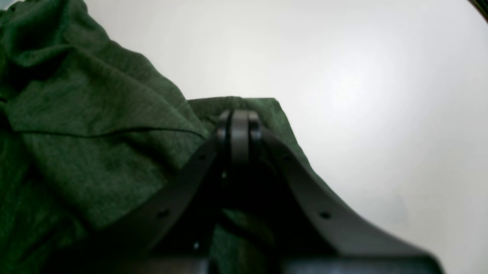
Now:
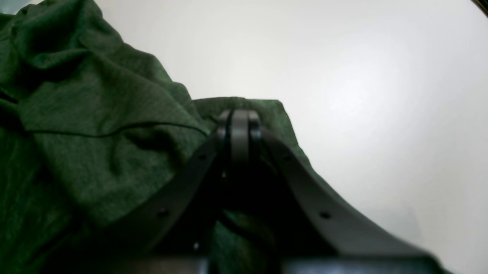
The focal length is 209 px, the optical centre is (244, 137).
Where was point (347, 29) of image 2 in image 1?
[347, 26]
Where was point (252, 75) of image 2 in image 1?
[249, 74]
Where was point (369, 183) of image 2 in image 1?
[365, 187]
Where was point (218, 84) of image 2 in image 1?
[214, 83]
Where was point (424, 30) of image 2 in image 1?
[425, 29]
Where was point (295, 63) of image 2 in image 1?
[293, 62]
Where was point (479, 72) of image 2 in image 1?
[478, 73]
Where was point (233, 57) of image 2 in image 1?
[229, 54]
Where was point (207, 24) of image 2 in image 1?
[202, 19]
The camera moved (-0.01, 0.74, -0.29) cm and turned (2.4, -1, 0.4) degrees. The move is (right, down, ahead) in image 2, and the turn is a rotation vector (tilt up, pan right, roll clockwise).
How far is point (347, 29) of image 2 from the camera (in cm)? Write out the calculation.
Match in image 1: (347, 26)
Lens distortion: small
With the camera's turn undone = (347, 26) rotated by (-2.4, 1, -0.4) degrees = (349, 35)
Shift in y = 35 − 29 = 6 px, too small to triangulate
Depth by eye ≈ 18.2 cm
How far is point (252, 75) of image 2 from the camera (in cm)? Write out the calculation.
Match in image 1: (249, 74)
Lens distortion: small
With the camera's turn undone = (249, 74) rotated by (-2.4, 1, -0.4) degrees = (252, 83)
Shift in y = 83 − 75 = 8 px, too small to triangulate
Depth by eye ≈ 16.7 cm
